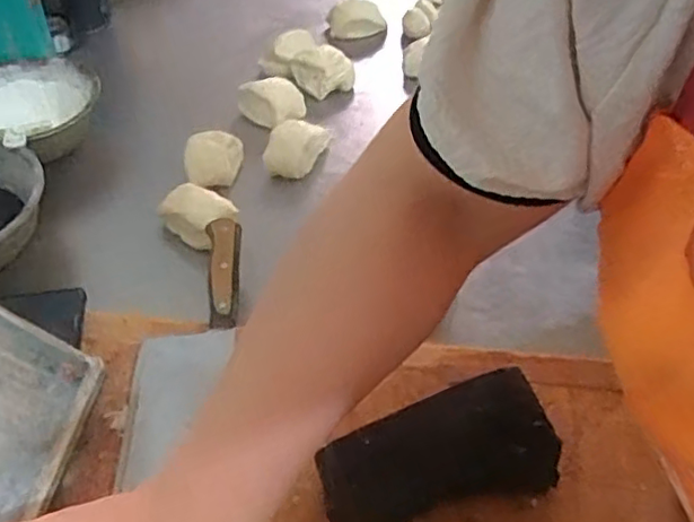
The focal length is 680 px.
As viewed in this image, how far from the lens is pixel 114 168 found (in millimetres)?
806

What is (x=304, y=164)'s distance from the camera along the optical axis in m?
0.757

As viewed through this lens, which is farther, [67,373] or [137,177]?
[137,177]

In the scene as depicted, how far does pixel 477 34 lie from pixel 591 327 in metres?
0.371

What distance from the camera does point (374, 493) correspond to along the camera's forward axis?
43.2 centimetres

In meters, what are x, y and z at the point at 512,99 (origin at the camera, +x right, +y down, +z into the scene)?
(0.071, -0.069, 0.295)

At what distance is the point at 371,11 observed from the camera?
0.944 metres

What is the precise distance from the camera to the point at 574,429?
500mm

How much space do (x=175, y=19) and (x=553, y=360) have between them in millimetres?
740

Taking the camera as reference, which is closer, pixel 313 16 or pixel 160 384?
pixel 160 384

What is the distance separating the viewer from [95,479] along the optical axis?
47.2cm

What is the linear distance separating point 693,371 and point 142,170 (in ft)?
2.256

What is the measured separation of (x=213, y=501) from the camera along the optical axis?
324 mm

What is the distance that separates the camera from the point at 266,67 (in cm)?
88.2

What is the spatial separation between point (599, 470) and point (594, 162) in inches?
10.61

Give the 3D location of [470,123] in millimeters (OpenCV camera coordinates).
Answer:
(54, -60, 303)

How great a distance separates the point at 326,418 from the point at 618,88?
8.05 inches

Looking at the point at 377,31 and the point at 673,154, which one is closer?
the point at 673,154

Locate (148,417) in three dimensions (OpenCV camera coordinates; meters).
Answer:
(-0.148, 0.116, 0.503)

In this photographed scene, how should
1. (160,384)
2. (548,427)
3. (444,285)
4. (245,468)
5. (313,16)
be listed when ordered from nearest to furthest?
(245,468) < (444,285) < (548,427) < (160,384) < (313,16)

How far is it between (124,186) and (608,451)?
58.1 centimetres

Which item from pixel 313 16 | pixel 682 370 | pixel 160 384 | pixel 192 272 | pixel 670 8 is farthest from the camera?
pixel 313 16

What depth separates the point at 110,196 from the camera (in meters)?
0.769
